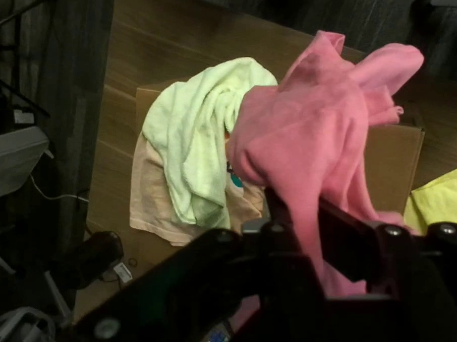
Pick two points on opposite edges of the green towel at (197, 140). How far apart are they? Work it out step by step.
True size: about 24.6 cm
Edge pixels: (174, 210), (223, 62)
Size in pixels = sqrt((223 - 174)^2 + (210 - 62)^2) = 156 px
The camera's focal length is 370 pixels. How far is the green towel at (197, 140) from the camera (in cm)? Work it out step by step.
Distance from the camera = focal length * true size / size in pixels = 370 * 24.6 / 156 = 58.3 cm
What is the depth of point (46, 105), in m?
2.192
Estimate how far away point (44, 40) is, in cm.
204.2
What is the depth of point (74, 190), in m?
2.324
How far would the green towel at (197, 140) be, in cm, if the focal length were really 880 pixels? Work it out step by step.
Distance from the camera = focal length * true size / size in pixels = 880 * 24.6 / 156 = 138.8 cm
